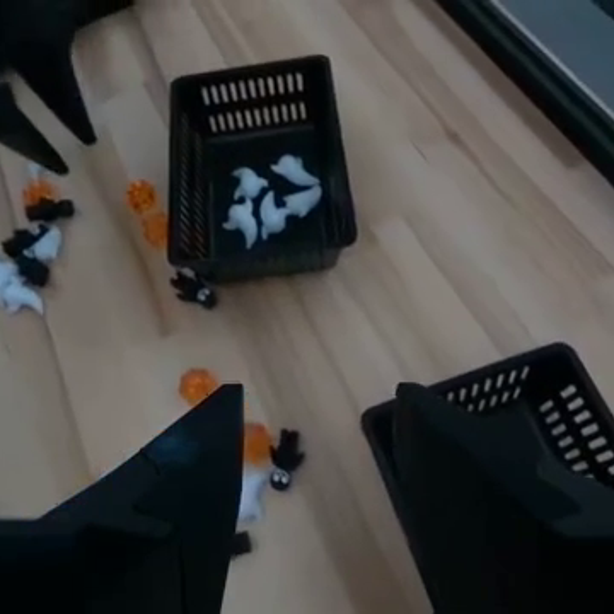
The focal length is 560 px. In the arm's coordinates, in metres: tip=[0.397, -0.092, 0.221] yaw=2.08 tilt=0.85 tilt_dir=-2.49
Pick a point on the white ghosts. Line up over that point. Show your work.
White ghosts: pixel (266, 195)
Where the gripper would land: (351, 527)
Gap right in the image ≈ -0.045 m
Gap up in the image ≈ 0.219 m
Image right, in the arm's axes = (cos(yaw), sin(yaw)) = (cos(2.08), sin(2.08)) = (-0.487, 0.873)
Image up, in the arm's axes = (-sin(yaw), cos(yaw)) = (-0.873, -0.487)
Move = gap right · image right + gap up · image up = -0.045 · (-0.487, 0.873) + 0.219 · (-0.873, -0.487) = (-0.169, -0.146) m
Target = tip + move = (0.397, -0.092) + (-0.169, -0.146) = (0.228, -0.238) m
Length of the move = √((-0.169)² + (-0.146)²) = 0.223 m
Lined up to begin with (within 0.02 m)? 0.223 ≥ 0.02, so no
